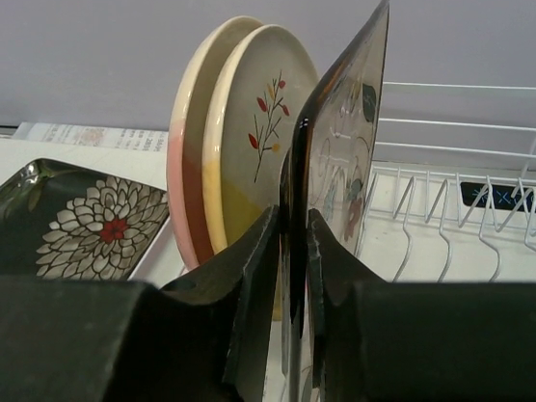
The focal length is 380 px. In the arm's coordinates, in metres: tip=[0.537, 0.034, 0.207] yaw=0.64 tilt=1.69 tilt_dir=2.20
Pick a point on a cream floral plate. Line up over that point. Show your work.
Cream floral plate: at (204, 67)
Going straight down, the gripper lands at: (308, 373)
Offset right in the image ≈ -0.049 m
Offset up in the image ≈ 0.090 m
Image right, in the arm's axes = (cos(yaw), sin(yaw)) = (cos(0.64), sin(0.64)) = (0.802, 0.597)
Image up, in the arm's axes = (-sin(yaw), cos(yaw)) = (-0.597, 0.802)
Move = offset right × image right + offset up × image up = -0.049 × (0.802, 0.597) + 0.090 × (-0.597, 0.802) = (-0.093, 0.043) m
Goal = tip + move = (0.537, 0.034) + (-0.093, 0.043) = (0.444, 0.077) m
Length of the move = √((-0.093)² + 0.043²) = 0.102 m
Lined up already (within 0.02 m)? 0.102 ≥ 0.02, so no
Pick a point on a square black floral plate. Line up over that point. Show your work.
Square black floral plate: at (75, 223)
Going straight down, the gripper lands at: (308, 373)
Offset right in the image ≈ -0.233 m
Offset up in the image ≈ 0.140 m
Image right, in the arm's axes = (cos(yaw), sin(yaw)) = (cos(0.64), sin(0.64)) = (0.802, 0.597)
Image up, in the arm's axes = (-sin(yaw), cos(yaw)) = (-0.597, 0.802)
Move = offset right × image right + offset up × image up = -0.233 × (0.802, 0.597) + 0.140 × (-0.597, 0.802) = (-0.270, -0.027) m
Goal = tip + move = (0.537, 0.034) + (-0.270, -0.027) = (0.267, 0.007) m
Length of the move = √((-0.270)² + (-0.027)²) = 0.271 m
Lined up already (within 0.02 m)? 0.271 ≥ 0.02, so no
